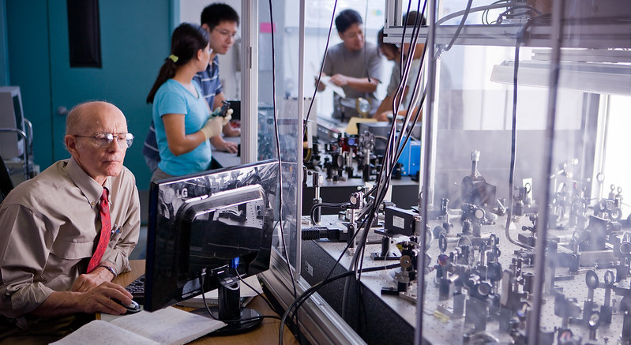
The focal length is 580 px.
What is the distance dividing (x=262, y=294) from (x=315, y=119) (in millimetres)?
2087

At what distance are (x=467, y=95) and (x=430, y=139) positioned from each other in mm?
283

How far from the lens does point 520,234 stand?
4.28 ft

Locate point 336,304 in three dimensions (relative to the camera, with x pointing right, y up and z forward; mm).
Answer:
(58, -373, 1646)

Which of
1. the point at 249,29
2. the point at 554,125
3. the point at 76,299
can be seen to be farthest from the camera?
the point at 249,29

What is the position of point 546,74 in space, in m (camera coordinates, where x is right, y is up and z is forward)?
(0.29, 0.12, 0.72)

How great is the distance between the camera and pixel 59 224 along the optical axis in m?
1.72

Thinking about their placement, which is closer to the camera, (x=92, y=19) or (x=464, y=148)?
(x=464, y=148)

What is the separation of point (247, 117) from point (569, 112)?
1583 millimetres

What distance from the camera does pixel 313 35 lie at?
593cm

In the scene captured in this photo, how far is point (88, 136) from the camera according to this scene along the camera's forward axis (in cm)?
182

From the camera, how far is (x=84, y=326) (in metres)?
1.46

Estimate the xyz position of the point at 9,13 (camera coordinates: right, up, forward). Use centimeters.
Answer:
(-238, 123, 452)

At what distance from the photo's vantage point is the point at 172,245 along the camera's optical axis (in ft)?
4.41

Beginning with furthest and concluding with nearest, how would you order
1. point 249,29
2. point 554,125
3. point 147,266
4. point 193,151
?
point 193,151 > point 249,29 > point 147,266 > point 554,125

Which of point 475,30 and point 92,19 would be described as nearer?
point 475,30

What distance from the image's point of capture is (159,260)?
133 centimetres

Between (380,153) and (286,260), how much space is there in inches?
59.8

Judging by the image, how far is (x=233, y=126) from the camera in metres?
3.97

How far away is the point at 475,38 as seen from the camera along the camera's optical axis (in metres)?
1.10

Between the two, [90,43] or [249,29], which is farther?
[90,43]

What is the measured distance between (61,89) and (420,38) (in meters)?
3.97

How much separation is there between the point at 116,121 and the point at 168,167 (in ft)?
3.48
